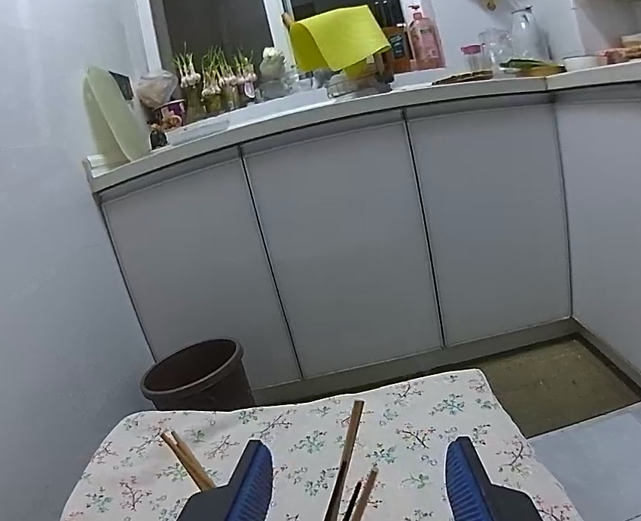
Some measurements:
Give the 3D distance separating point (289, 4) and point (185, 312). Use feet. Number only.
4.0
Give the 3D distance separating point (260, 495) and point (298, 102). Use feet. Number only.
5.2
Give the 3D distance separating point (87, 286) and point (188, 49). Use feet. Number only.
3.5
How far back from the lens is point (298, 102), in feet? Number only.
5.1
